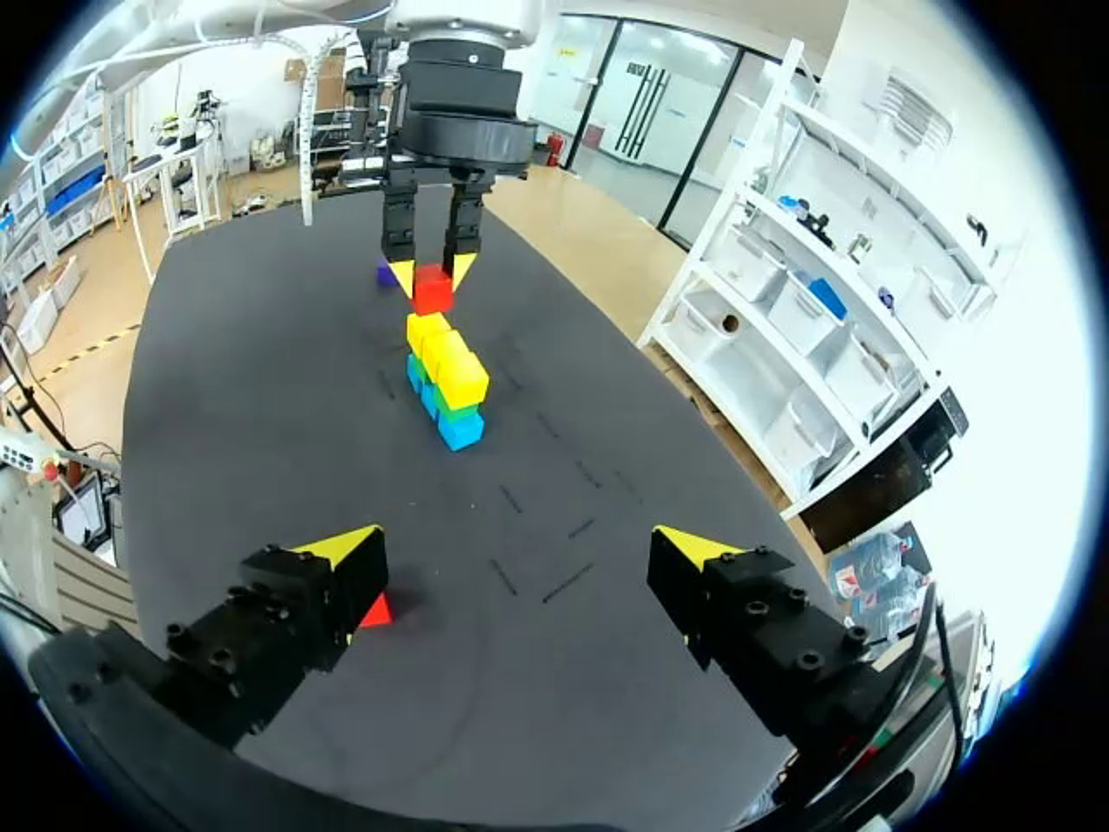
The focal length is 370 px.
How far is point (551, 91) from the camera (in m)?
3.258
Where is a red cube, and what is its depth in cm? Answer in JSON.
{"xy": [434, 295], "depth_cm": 27.5}
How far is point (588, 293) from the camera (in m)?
2.018
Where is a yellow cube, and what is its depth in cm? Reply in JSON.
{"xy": [463, 380], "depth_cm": 27.7}
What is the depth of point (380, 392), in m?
0.353
